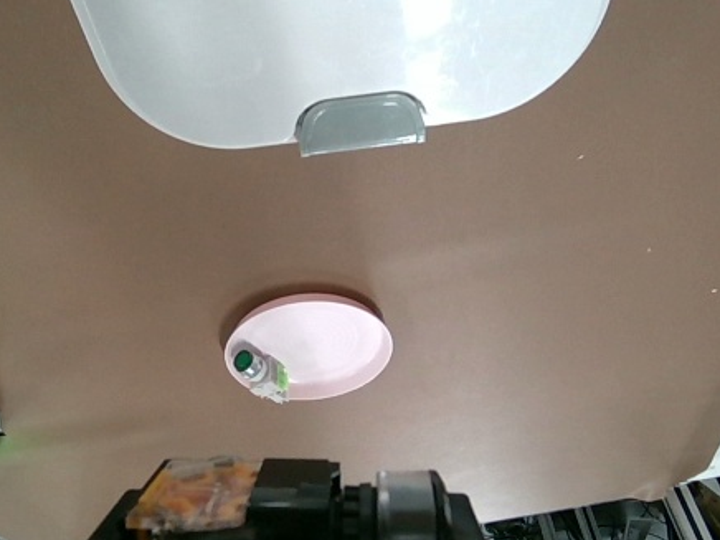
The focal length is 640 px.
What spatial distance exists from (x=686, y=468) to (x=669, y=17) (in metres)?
0.889

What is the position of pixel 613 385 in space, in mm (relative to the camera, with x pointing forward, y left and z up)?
(862, -339, -156)

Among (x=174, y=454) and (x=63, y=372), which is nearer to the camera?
(x=63, y=372)

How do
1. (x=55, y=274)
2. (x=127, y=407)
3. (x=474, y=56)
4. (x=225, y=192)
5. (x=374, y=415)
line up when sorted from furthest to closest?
(x=374, y=415) → (x=127, y=407) → (x=55, y=274) → (x=225, y=192) → (x=474, y=56)

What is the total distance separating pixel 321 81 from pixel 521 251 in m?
0.391

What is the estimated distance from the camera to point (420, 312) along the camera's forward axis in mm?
695

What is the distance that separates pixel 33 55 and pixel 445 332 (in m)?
0.487

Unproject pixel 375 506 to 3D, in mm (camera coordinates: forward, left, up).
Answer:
(135, -3, -51)

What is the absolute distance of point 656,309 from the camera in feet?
2.447

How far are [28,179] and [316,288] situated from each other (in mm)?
278

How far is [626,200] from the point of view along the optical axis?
609mm

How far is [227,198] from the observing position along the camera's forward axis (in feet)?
1.792

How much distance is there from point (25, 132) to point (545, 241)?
1.538 ft

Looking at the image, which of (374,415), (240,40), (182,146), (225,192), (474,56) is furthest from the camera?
(374,415)

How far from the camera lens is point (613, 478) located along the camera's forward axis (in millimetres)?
1104

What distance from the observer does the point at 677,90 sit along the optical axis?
52.4 centimetres

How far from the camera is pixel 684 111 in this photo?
0.541 meters

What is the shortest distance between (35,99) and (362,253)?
0.304 m

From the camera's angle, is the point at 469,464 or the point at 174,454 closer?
the point at 174,454

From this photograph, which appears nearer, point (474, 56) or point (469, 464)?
point (474, 56)

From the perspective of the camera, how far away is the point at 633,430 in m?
0.973

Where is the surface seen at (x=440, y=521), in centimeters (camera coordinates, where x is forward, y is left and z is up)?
(13.4, -1.7, -5.3)

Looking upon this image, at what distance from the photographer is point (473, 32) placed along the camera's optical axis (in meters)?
0.295
